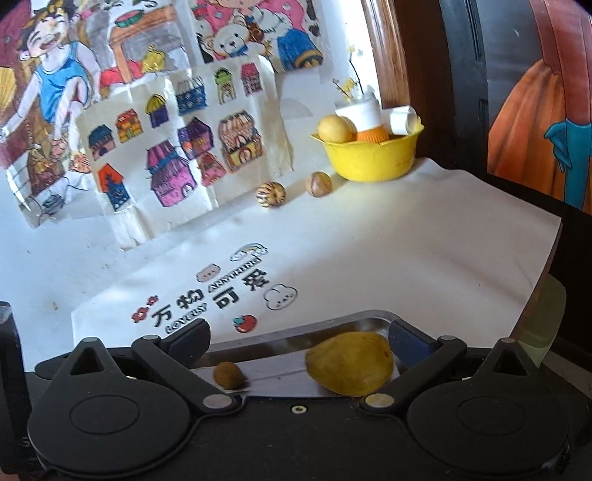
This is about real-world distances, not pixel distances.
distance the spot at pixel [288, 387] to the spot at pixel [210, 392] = 7.9 inches.
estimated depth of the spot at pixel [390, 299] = 11.5 inches.
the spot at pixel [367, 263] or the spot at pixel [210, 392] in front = The spot at pixel [210, 392].
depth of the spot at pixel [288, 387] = 9.3 inches.
